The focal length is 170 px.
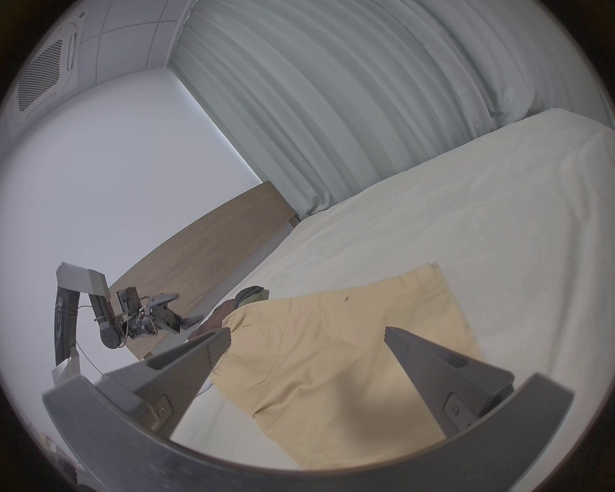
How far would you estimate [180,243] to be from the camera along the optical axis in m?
0.851

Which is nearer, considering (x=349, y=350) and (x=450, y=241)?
(x=349, y=350)

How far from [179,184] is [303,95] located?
1022 mm

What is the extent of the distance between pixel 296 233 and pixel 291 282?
63.2 centimetres

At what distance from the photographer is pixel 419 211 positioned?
0.374m

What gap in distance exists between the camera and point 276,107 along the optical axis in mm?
935

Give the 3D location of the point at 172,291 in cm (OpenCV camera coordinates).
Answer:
(-74.6, 24.7, 75.1)

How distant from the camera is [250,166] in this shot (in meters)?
1.330

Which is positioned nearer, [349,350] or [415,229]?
[349,350]

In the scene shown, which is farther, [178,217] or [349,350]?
[178,217]

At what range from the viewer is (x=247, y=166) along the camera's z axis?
1.358m

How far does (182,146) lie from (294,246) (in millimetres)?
1230

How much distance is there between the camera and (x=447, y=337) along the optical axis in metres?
0.122

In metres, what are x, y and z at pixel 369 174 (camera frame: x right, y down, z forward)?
(0.400, -0.455, 0.970)

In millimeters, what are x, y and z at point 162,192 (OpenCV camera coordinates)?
(-979, -368, 881)

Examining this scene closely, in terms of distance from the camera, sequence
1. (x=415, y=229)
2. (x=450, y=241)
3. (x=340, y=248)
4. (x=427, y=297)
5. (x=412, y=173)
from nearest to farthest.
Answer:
1. (x=427, y=297)
2. (x=450, y=241)
3. (x=415, y=229)
4. (x=340, y=248)
5. (x=412, y=173)

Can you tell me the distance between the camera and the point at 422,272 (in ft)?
0.704

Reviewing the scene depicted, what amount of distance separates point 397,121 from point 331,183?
0.591 metres

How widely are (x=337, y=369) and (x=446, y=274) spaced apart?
193 millimetres

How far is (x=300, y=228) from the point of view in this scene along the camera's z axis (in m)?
1.187

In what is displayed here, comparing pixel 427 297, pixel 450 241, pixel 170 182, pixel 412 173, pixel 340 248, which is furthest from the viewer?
pixel 170 182

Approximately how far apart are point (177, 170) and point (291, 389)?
143.1cm

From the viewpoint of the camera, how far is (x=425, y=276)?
20.7 cm
